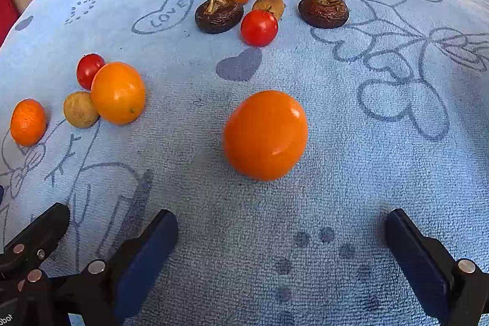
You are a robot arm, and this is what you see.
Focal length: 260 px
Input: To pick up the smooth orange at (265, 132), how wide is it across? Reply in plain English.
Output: 3.6cm, roughly.
